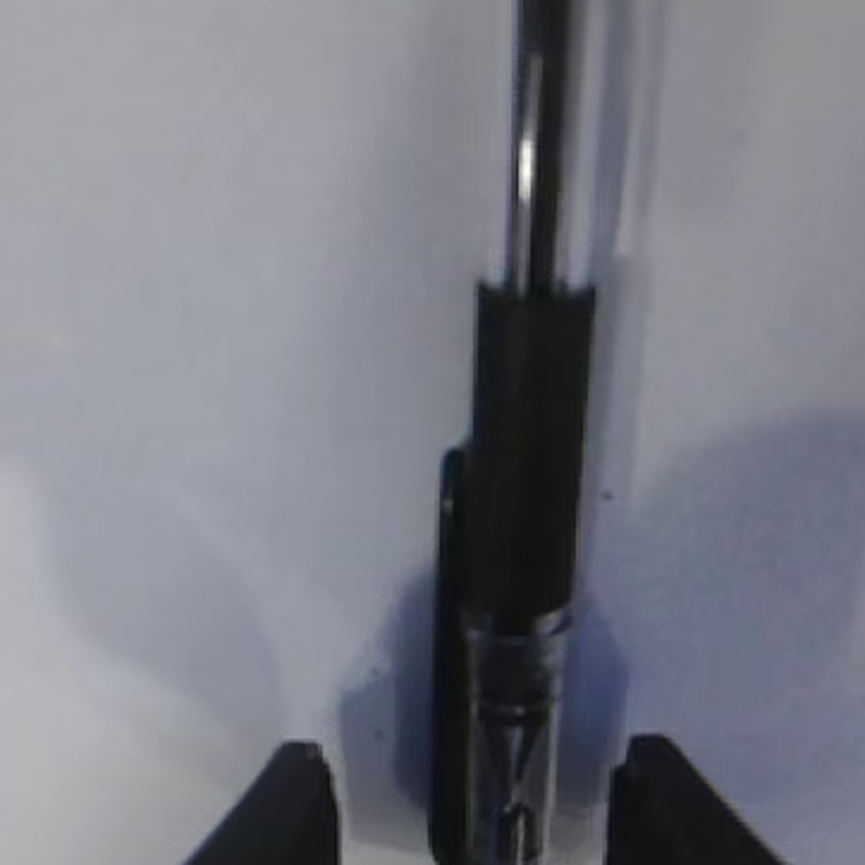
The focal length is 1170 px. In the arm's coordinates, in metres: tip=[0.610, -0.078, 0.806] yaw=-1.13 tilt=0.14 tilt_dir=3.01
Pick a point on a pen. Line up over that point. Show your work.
Pen: at (507, 543)
Where the gripper would land: (467, 774)
Offset right in the picture: about 0.003 m
Offset up in the picture: about 0.028 m
Picture right, in the arm's axes = (cos(yaw), sin(yaw)) = (cos(-1.13), sin(-1.13)) = (0.427, -0.904)
Picture up, in the arm's axes = (-sin(yaw), cos(yaw)) = (0.904, 0.427)
Move = offset right * picture right + offset up * picture up = 0.003 * (0.427, -0.904) + 0.028 * (0.904, 0.427) = (0.027, 0.009) m
Goal = tip + move = (0.610, -0.078) + (0.027, 0.009) = (0.637, -0.069) m
Distance to move = sqrt(0.027^2 + 0.009^2) = 0.028 m
Lined up before moving (within 0.02 m)? 0.028 >= 0.02, so no
